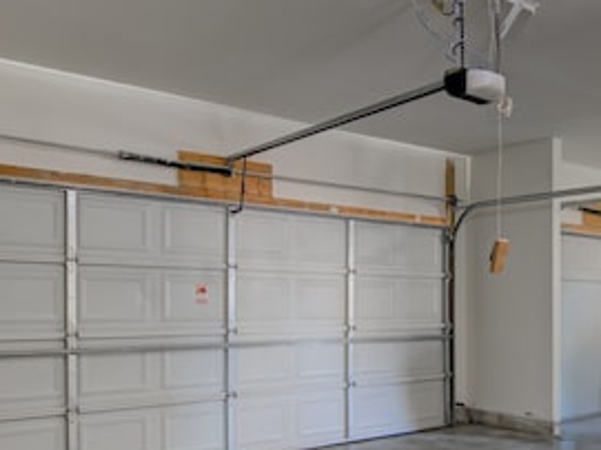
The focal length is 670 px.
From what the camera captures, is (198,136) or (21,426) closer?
(21,426)

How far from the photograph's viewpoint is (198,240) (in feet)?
19.2

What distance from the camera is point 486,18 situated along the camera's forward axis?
3.97 meters

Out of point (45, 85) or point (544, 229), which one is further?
point (544, 229)

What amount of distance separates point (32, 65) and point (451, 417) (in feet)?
16.3

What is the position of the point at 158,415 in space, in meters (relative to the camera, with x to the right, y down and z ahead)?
(-1.09, 1.53, 5.54)

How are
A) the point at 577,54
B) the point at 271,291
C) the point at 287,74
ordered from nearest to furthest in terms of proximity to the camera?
the point at 577,54 → the point at 287,74 → the point at 271,291

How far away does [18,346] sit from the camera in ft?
16.7

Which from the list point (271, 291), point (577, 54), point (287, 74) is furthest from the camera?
point (271, 291)

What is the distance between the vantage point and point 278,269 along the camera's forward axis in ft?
20.4

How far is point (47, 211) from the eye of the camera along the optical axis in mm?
5321

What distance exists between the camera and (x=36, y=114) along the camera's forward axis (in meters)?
5.36

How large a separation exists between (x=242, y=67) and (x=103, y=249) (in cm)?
172

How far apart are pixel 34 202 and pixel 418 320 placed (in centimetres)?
366

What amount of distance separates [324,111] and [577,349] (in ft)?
13.6

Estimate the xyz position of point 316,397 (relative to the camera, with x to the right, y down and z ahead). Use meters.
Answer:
(0.16, 1.63, 6.28)

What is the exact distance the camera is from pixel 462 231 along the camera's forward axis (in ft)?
24.2

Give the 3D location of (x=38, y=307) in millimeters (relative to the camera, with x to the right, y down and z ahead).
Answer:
(-1787, 614, 5205)

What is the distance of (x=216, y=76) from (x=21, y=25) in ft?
4.09

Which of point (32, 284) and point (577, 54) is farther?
point (32, 284)

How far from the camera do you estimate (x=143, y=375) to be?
18.1 ft

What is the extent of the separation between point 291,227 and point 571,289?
356cm

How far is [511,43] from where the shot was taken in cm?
428
